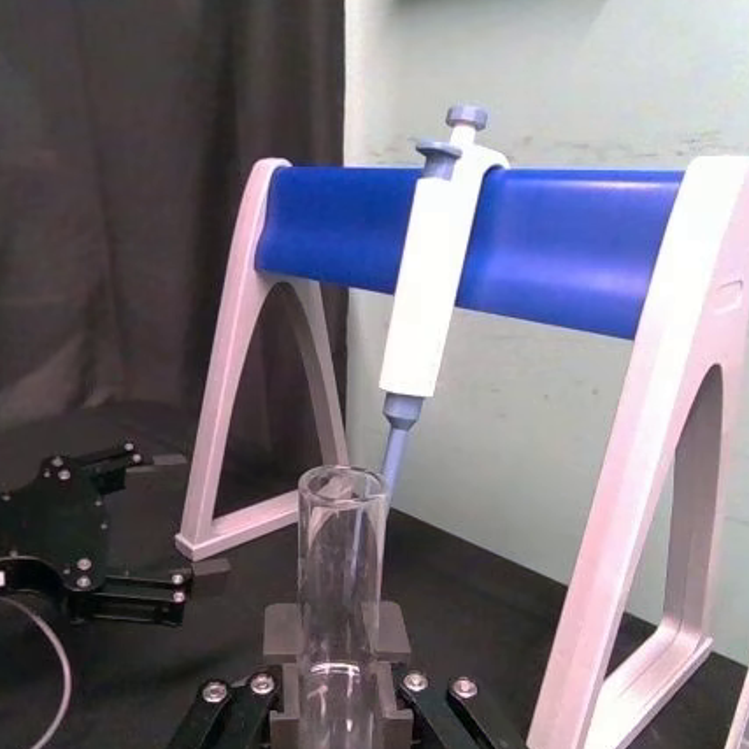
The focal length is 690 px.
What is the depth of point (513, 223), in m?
0.323
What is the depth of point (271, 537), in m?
0.537
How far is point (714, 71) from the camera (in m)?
0.574
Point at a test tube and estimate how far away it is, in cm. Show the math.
Position in the image: (344, 504)
Opposite edges: (300, 615), (378, 615)
Apparent size = 378 - 300 = 78 px
Real size ≈ 1.6 cm
Distance from the camera = focal length · real size / apparent size = 690 · 1.6 / 78 = 14.2 cm
